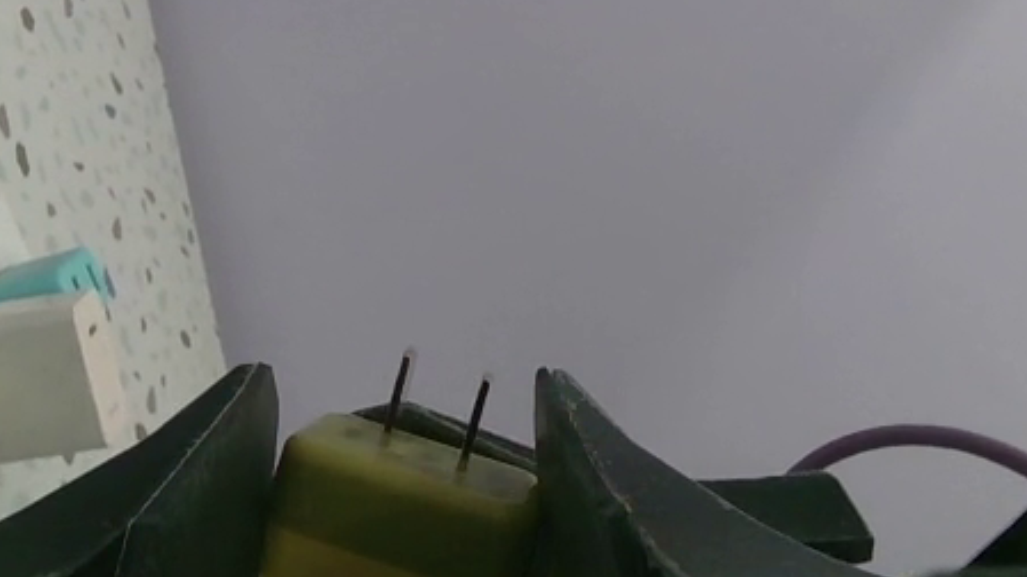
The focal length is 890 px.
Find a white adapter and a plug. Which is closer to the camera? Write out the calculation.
White adapter: pixel (21, 374), depth ~ 30.8 cm
Plug: pixel (399, 534), depth ~ 12.9 cm
Depths: 12.9 < 30.8
Answer: plug
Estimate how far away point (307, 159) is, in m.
0.83
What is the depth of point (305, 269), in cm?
81.0
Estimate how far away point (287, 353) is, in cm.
79.6
